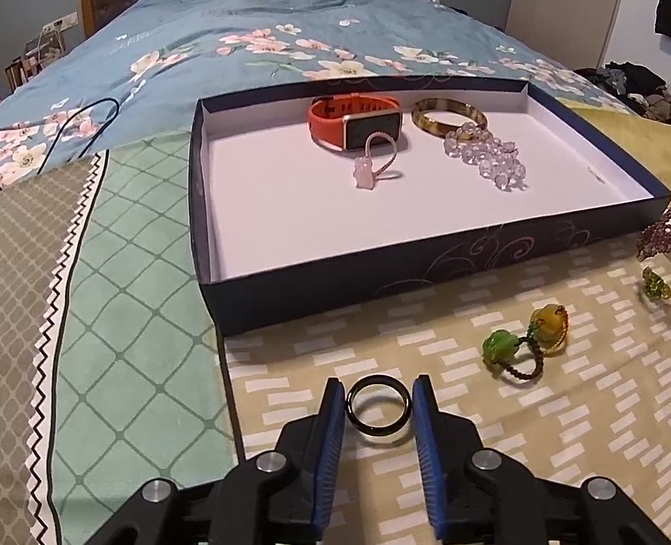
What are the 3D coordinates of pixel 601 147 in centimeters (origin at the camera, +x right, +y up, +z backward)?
(21.4, 10.7, -24.7)

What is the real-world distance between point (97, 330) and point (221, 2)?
1412 mm

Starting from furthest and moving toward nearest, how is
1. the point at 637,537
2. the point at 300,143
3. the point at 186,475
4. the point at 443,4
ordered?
the point at 443,4
the point at 300,143
the point at 186,475
the point at 637,537

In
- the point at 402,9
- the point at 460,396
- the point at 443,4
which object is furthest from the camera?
the point at 443,4

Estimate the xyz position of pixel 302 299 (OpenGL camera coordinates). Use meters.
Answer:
(-0.013, -0.010, -0.149)

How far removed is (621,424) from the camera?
0.389ft

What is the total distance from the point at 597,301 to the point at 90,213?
30.7cm

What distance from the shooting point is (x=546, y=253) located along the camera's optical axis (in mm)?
182

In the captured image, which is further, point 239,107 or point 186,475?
point 239,107

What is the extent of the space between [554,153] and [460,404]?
24.1 cm

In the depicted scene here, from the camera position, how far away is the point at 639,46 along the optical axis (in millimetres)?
1167

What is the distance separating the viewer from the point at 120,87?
633 mm

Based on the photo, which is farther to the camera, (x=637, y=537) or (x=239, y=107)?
(x=239, y=107)

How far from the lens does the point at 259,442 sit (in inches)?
4.81

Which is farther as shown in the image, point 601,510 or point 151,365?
point 151,365

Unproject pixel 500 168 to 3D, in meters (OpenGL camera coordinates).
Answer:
(0.110, 0.072, -0.236)

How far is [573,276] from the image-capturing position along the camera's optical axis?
0.577ft

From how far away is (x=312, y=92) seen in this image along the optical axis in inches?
10.64

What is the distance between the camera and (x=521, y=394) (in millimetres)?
133

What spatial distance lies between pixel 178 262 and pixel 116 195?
0.095 meters

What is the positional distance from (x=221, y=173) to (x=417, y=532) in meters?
0.221

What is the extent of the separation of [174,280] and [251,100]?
0.521 feet

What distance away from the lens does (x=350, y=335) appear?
0.503ft
